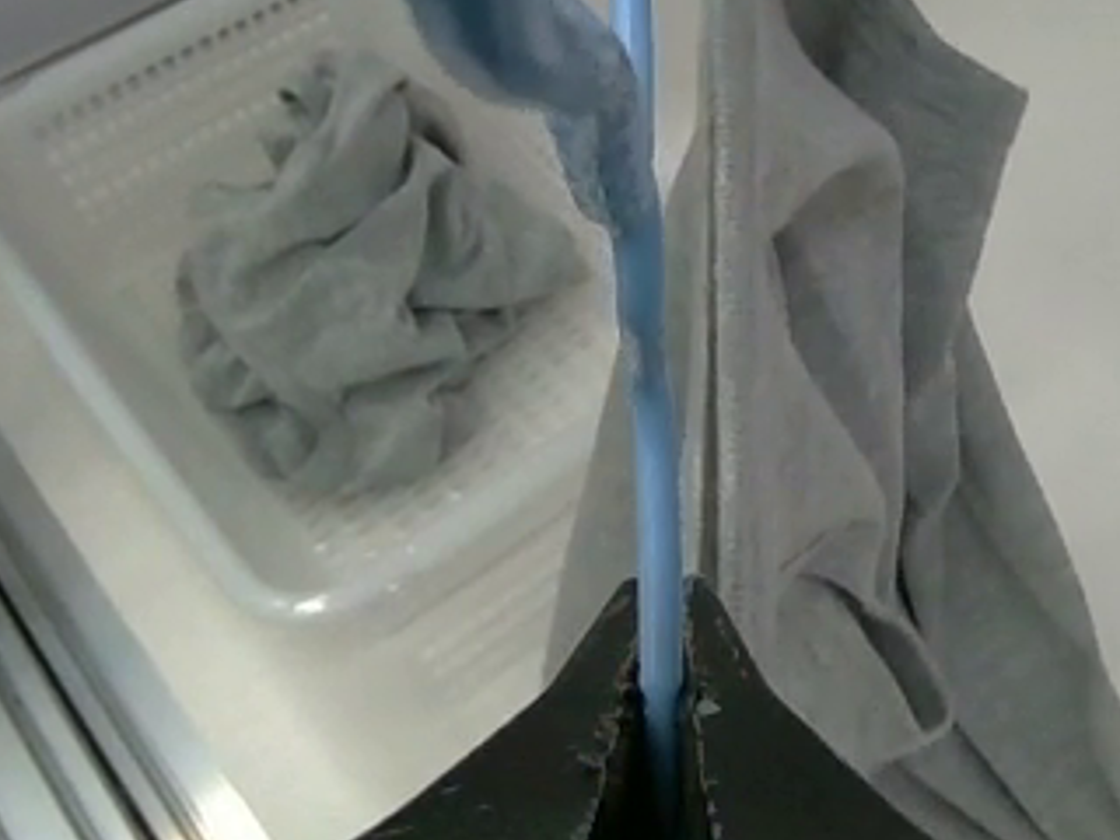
(1) If the hand sits mid-frame, which side of it, left or right, has more room to spare because of the white basket at (75, 176)?
Solution: right
(2) Going by the picture, should the white basket at (75, 176) be shifted left or right to make it more off-centre?
Solution: left
